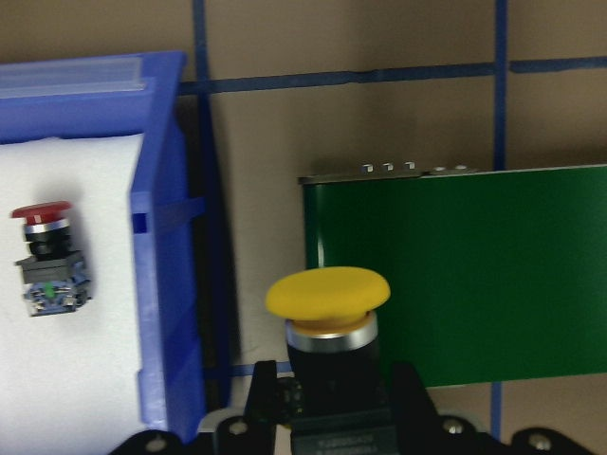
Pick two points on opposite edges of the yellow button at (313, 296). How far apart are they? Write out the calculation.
True span ≈ 4.3 cm
Opposite edges: (266, 296), (389, 296)
Span in the image = 389 − 266 = 123 px
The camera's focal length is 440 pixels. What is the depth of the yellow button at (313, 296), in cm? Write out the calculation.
Depth = focal length × true span / span in the image = 440 × 4.3 / 123 = 15.4 cm
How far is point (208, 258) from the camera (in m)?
0.37
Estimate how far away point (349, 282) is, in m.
0.16
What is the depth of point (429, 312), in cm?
30.9
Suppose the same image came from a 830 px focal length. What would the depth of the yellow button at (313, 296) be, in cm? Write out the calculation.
Depth = focal length × true span / span in the image = 830 × 4.3 / 123 = 29.0 cm
